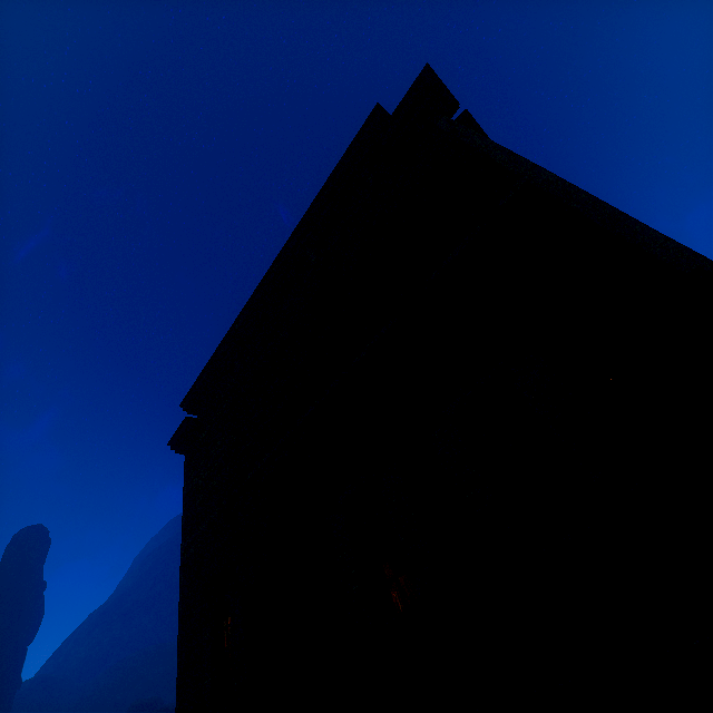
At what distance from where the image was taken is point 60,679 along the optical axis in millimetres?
65500

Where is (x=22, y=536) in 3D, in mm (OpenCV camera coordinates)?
(-58028, 31291, 62000)

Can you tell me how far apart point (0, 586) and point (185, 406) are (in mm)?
77661

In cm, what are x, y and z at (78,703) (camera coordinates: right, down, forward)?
(-4612, 5758, 5916)

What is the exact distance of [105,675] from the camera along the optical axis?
63.0 meters

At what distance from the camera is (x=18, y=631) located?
53.7m

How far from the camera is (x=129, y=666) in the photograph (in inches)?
2473

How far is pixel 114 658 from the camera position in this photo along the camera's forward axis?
7369 cm

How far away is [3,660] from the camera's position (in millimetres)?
50812

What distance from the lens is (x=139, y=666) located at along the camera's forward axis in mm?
62406

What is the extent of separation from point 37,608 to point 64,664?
99.5 ft

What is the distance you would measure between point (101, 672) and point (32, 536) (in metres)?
33.1

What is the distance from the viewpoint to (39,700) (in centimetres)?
6025

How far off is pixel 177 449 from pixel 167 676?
78007mm

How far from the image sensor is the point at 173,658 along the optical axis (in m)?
64.3

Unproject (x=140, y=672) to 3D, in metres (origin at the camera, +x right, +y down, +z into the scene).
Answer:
(-37.00, 54.21, 61.19)
